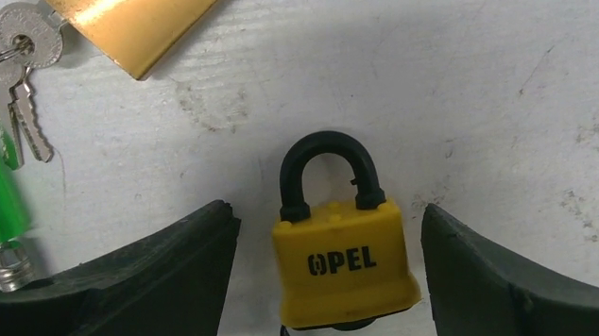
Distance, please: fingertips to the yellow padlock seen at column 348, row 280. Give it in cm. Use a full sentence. The fingertips are 2.7 centimetres from the yellow padlock seen at column 348, row 280.
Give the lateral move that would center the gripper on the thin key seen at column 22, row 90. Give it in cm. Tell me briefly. Roughly 9.9 centimetres to the left.
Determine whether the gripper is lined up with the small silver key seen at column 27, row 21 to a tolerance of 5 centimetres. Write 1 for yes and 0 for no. 0
